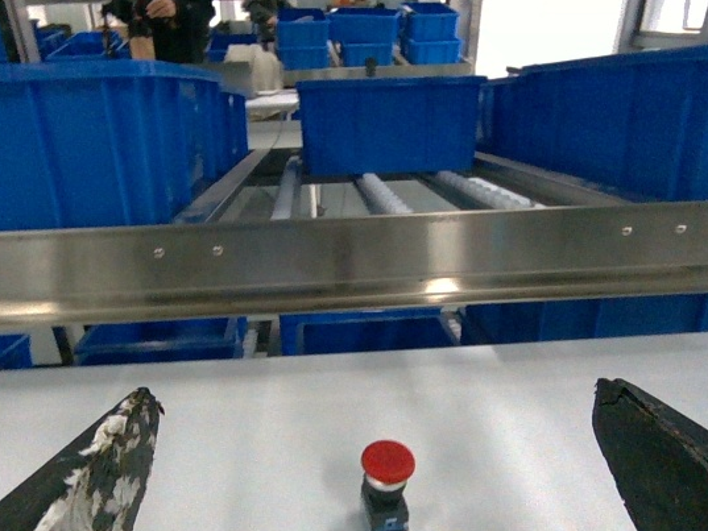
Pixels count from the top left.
Laterally, the red button at (388, 489) lies away from the gripper tips by 3 cm right.
Aiming the end effector at the red button at (388, 489) requires, in the camera image, a move down.
